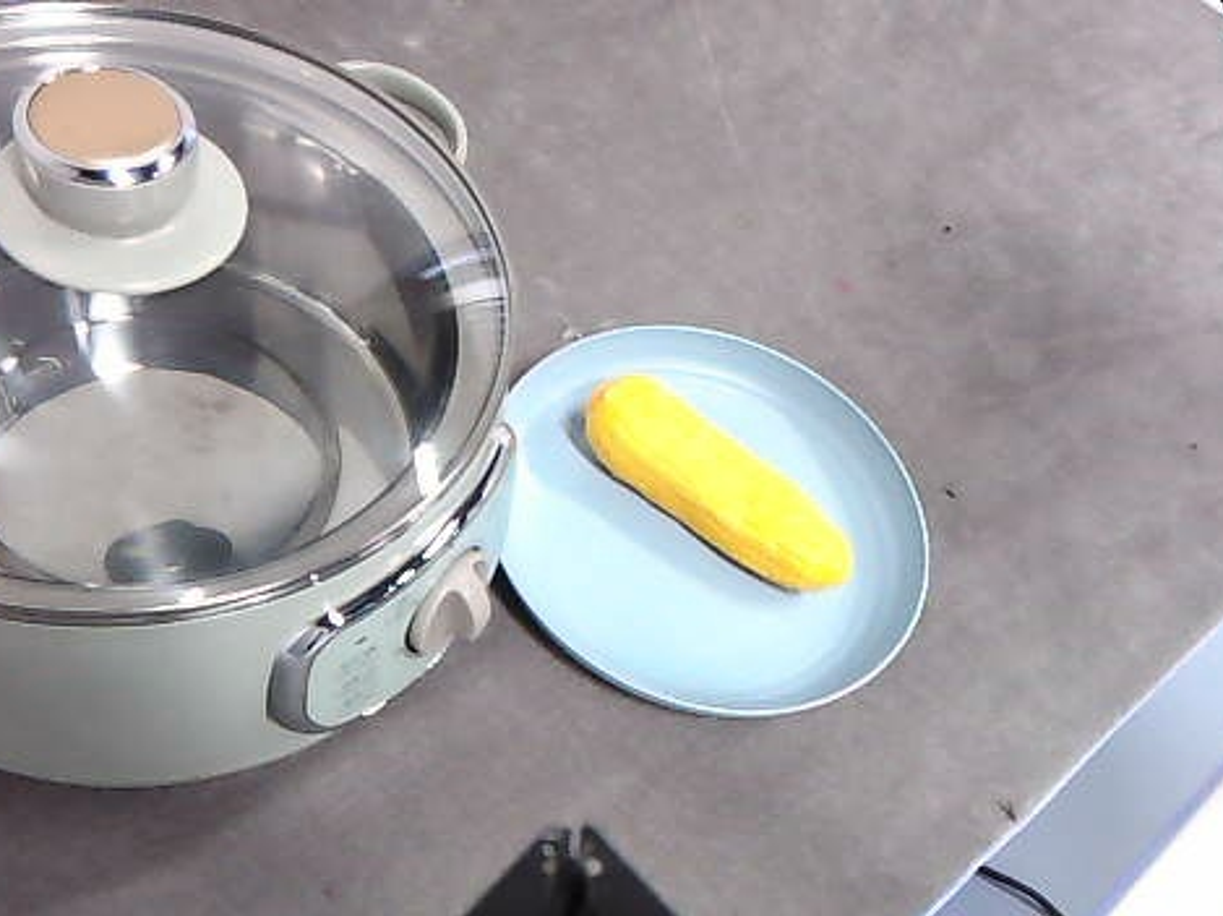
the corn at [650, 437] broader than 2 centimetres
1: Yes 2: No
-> 1
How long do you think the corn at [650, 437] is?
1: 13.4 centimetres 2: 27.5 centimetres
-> 1
